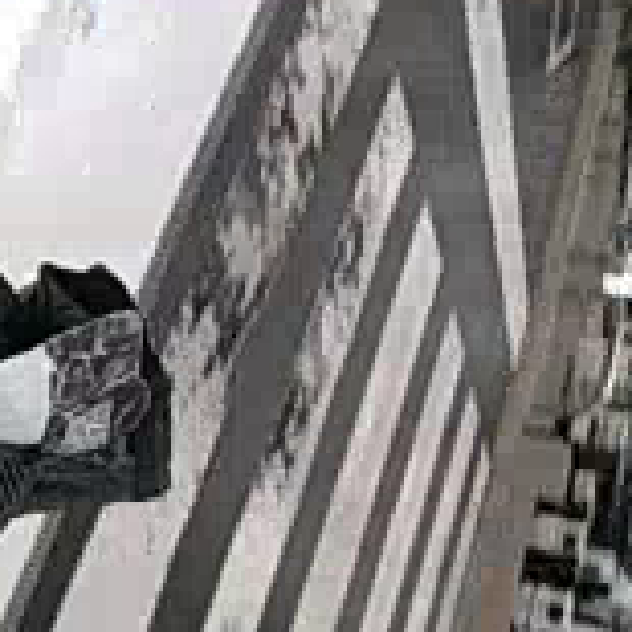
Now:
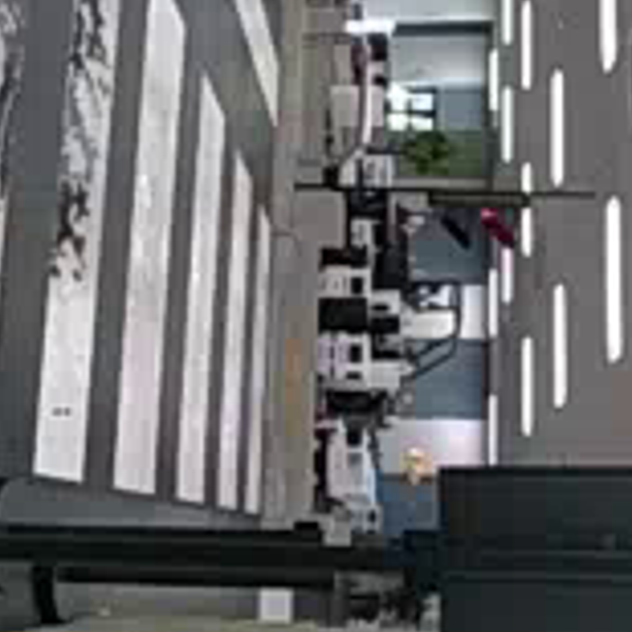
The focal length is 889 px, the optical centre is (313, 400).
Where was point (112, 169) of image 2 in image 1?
[340, 389]
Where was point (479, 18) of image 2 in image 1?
out of view
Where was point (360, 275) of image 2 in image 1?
[576, 530]
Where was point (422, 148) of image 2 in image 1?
out of view
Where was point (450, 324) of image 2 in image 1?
out of view
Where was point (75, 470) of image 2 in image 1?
out of view
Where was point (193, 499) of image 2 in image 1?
out of view
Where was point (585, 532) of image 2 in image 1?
out of view
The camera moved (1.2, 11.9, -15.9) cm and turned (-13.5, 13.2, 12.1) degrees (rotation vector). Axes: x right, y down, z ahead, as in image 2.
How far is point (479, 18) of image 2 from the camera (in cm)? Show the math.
In image 1: out of view, so can't triangulate
Depth by eye ≈ 697.2 cm
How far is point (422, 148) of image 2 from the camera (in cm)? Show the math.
In image 1: out of view, so can't triangulate
Depth by eye ≈ 678.3 cm
